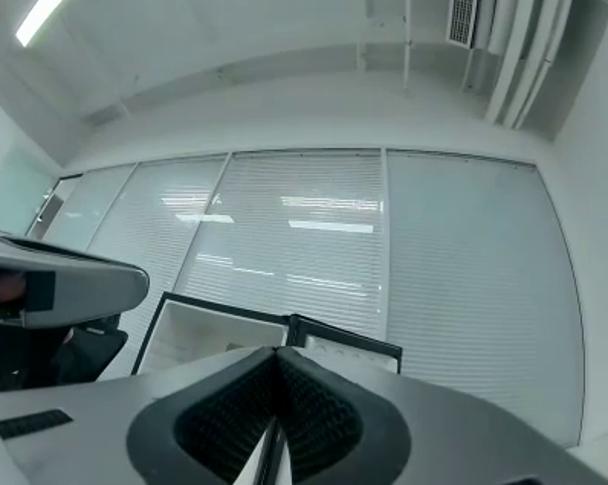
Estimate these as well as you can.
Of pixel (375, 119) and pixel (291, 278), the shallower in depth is pixel (291, 278).
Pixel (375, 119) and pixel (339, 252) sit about 110.1 centimetres from each other.
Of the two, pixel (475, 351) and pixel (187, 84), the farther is pixel (187, 84).
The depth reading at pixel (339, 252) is 117.2 centimetres.
